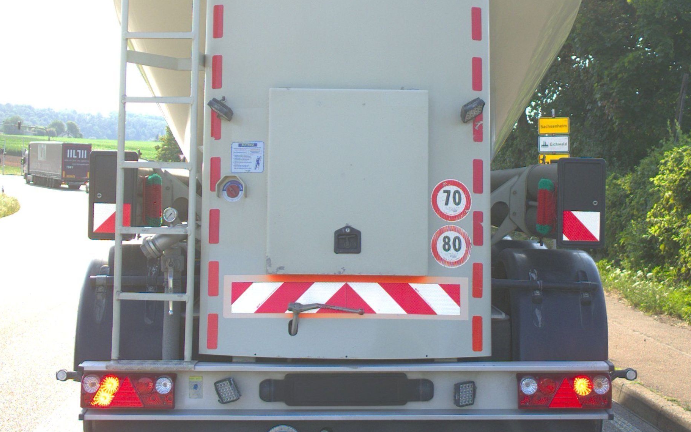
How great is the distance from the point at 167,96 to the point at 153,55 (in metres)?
0.41

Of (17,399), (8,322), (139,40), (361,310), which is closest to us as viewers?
(361,310)

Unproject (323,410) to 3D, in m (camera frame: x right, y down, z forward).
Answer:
(-0.10, 0.87, 5.87)

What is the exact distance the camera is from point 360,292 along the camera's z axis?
5879 mm

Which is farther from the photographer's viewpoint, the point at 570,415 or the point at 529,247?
the point at 529,247

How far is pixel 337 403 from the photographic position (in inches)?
235

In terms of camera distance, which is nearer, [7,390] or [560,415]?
[560,415]

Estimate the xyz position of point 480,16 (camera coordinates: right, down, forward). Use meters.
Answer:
(0.64, -0.93, 6.13)

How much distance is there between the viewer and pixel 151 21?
21.2 ft

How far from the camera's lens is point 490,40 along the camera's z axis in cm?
609

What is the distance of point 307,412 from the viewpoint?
5.96 m

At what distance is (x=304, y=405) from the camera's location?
5.86m

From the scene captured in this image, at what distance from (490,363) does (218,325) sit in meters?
1.27

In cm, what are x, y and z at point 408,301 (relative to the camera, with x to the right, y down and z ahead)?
(28, 38, 584)

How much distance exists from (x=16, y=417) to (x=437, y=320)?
3.92 metres

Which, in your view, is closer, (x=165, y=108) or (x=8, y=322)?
(x=165, y=108)

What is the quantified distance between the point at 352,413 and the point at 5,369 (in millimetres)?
5867

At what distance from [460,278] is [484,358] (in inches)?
14.8

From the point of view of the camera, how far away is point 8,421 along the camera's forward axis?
8.41 meters

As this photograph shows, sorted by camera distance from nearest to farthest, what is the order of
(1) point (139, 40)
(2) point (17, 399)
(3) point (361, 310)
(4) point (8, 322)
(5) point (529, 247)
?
(3) point (361, 310)
(1) point (139, 40)
(5) point (529, 247)
(2) point (17, 399)
(4) point (8, 322)

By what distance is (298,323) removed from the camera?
587 cm

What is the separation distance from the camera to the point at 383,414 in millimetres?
5988

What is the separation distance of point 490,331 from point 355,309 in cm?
63
